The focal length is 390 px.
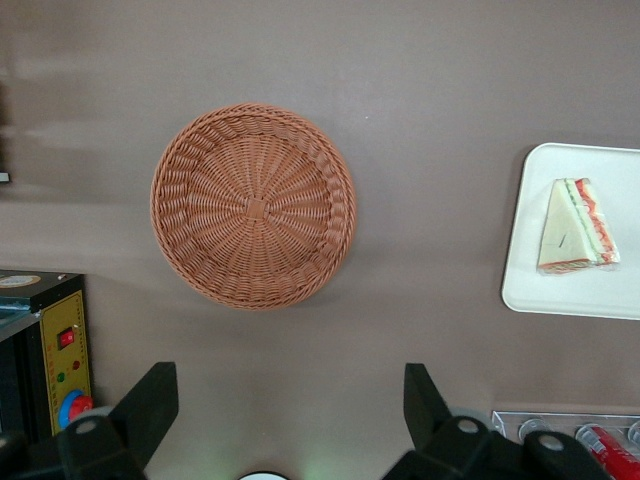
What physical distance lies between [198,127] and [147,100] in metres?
0.113

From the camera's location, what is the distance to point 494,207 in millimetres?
597

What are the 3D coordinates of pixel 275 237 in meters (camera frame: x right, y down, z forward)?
(-0.073, -0.012, 0.597)

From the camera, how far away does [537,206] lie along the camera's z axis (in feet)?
1.943

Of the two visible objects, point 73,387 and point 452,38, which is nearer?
point 452,38

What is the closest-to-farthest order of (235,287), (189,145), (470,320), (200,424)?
(189,145) → (235,287) → (470,320) → (200,424)

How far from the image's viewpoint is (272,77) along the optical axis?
1.839 feet

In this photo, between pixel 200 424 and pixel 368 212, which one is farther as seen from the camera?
pixel 200 424

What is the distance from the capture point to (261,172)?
0.577 meters

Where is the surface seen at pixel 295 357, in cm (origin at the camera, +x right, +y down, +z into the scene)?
(-4.6, 18.9, 65.1)

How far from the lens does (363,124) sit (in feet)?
1.879

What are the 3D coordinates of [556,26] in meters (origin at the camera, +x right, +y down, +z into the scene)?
(0.329, -0.308, 0.543)

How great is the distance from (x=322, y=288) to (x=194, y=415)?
324 millimetres

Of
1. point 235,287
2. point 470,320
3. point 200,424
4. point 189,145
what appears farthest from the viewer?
point 200,424

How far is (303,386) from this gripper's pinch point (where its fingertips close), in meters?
0.534

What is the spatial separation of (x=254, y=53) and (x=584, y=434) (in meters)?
0.820

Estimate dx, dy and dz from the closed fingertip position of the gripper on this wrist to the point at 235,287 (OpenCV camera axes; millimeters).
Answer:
(-122, 13, 432)

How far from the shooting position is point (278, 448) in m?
0.688

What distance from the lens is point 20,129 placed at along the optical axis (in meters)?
0.579

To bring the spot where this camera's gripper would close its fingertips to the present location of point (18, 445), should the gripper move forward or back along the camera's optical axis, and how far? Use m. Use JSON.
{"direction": "back", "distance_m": 0.062}

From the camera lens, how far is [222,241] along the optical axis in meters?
0.600

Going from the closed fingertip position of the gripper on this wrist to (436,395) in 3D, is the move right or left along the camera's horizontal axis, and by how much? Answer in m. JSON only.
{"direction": "right", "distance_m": 0.048}

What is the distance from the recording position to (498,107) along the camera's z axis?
566 mm

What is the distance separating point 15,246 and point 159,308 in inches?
9.67

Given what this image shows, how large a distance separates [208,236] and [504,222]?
18.10 inches

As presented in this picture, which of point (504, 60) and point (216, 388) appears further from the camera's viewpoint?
point (216, 388)

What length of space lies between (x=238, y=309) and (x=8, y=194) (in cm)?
39.7
